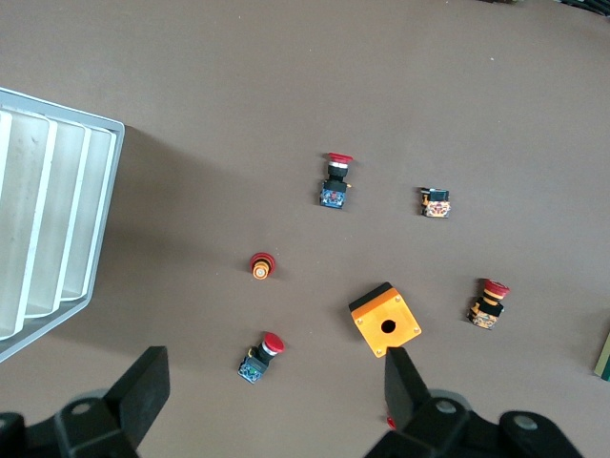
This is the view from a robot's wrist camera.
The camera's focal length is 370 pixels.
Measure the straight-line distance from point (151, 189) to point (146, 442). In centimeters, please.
approx. 42.8 cm
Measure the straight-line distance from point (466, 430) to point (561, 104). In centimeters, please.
approx. 62.9 cm
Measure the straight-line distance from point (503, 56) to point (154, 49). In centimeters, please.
approx. 50.8 cm
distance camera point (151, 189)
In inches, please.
approx. 21.7 in
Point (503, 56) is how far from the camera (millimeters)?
approx. 544 mm
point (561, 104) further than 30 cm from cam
yep
